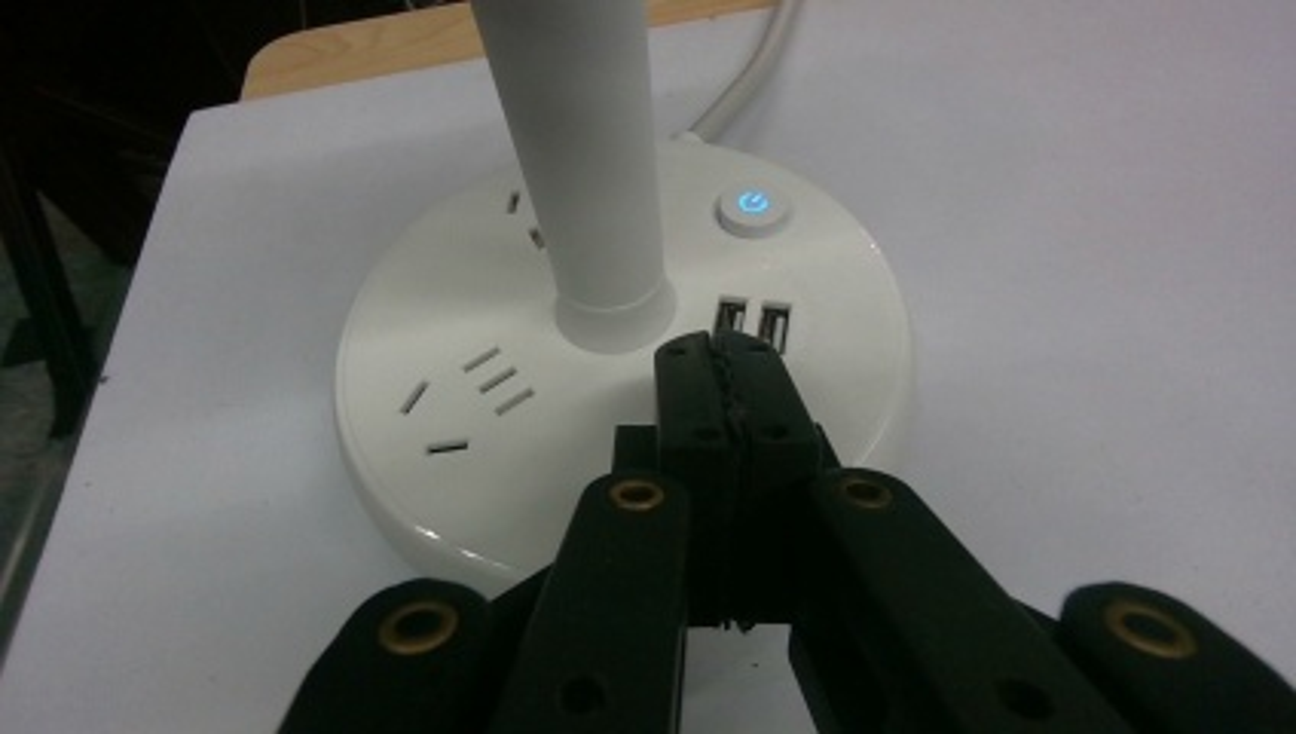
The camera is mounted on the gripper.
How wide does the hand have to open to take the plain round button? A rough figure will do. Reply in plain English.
That'd be about 16 mm.
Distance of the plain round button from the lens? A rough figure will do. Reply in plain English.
Close to 148 mm.
